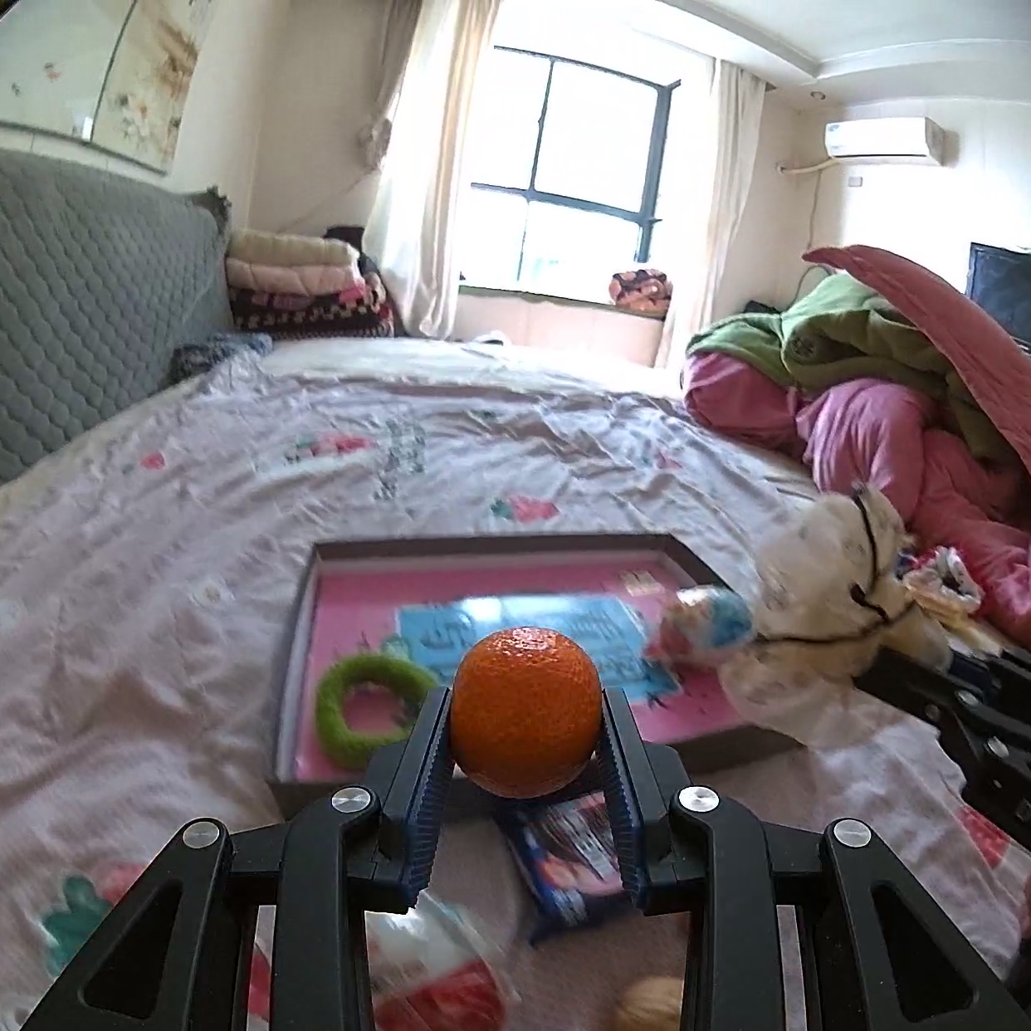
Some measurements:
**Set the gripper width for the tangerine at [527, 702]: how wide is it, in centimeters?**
3.2 centimeters

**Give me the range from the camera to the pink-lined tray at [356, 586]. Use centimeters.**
37.0 centimeters

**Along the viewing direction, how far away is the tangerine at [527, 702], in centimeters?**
10.1 centimeters

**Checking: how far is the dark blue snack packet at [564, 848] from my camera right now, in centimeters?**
18.6 centimeters

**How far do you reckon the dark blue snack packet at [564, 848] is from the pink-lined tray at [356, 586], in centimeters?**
25.4 centimeters

